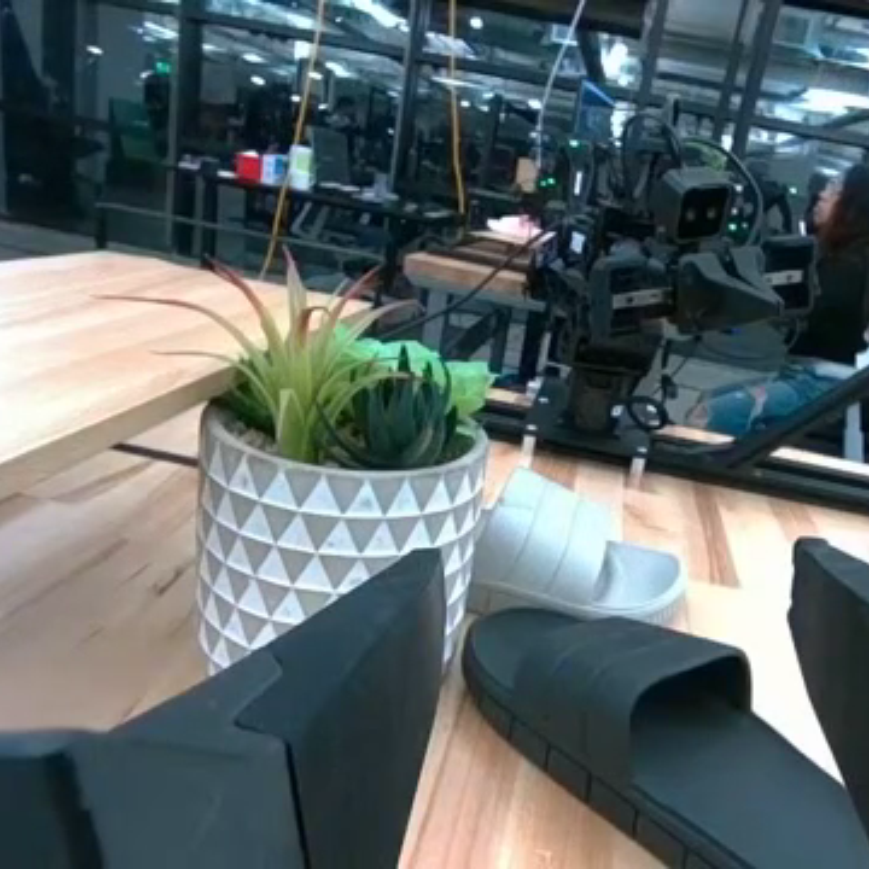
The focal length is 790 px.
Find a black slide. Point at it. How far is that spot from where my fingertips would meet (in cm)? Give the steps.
Where the fingertips would meet: at (613, 579), depth ≈ 11.0 cm
Black slide: at (611, 696), depth ≈ 32.1 cm
Forward = object depth − fingertip depth = 32.1 − 11.0 = 21.1 cm
Right of the fingertips ≈ 1.9 cm
Down from the fingertips ≈ 8.5 cm
Total distance = √(forward² + right² + down²) = √(21.1² + 1.9² + 8.5²) = 22.8 cm
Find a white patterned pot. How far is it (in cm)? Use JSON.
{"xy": [305, 527], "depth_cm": 32.0}
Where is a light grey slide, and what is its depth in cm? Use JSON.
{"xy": [551, 566], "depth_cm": 45.5}
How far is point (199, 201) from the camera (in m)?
4.462
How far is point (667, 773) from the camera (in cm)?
32.4
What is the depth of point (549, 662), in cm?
35.3
